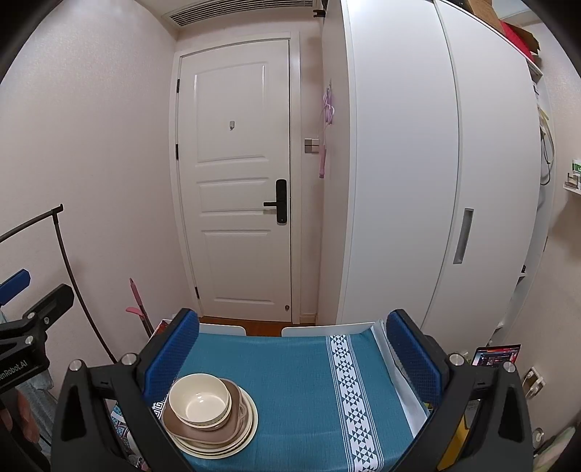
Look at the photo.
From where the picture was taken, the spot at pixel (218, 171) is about 1332 millimetres away.
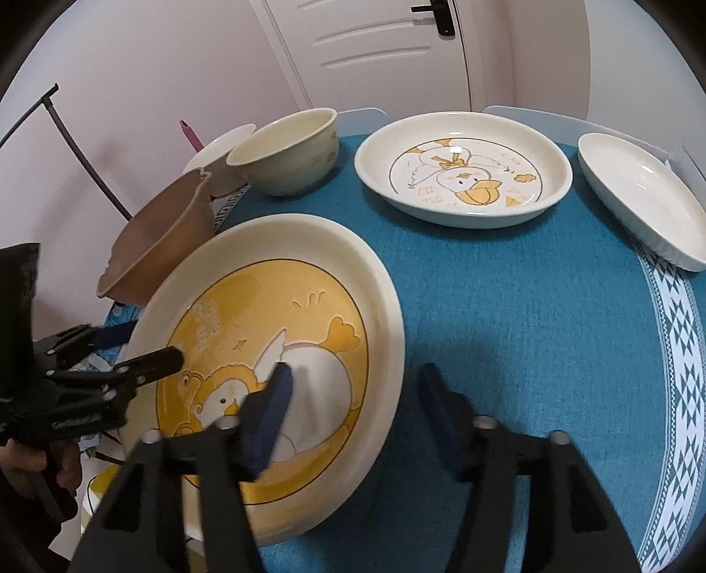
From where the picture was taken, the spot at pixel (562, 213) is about 158 millimetres away.
